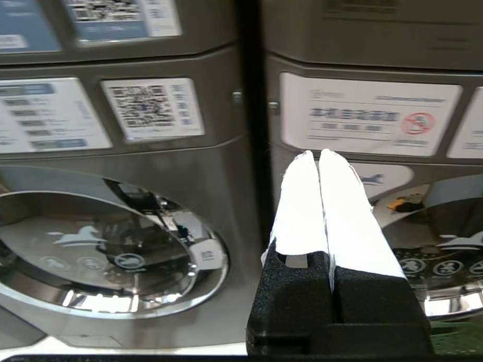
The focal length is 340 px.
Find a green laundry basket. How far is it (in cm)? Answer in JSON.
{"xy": [462, 339], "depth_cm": 78.8}
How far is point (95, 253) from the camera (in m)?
0.64
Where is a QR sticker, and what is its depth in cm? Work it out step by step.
Pixel: (98, 3)
Endpoints: (67, 4), (139, 4)
Apparent span = 139 - 67 = 72 px
Physical span ~ 6.5 cm
Distance from the camera = focal length * physical span / apparent span = 340 * 6.5 / 72 = 30.7 cm
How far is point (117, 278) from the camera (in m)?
0.71
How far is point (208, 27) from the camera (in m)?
0.34
